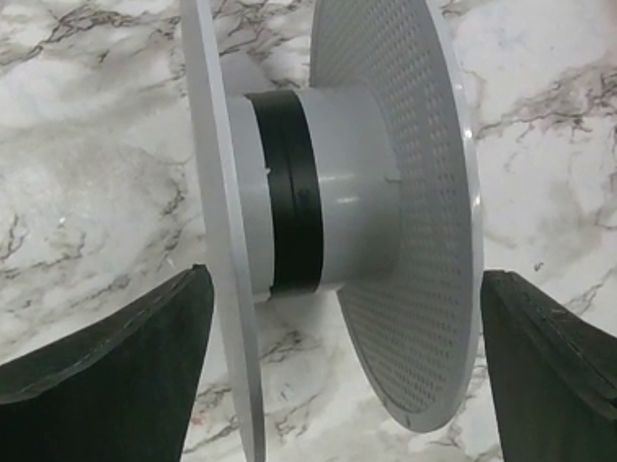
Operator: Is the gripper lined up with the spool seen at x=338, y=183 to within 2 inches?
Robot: Yes
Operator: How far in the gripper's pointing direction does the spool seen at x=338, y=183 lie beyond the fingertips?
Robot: 0.066 metres
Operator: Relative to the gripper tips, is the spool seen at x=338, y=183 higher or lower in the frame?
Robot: Higher
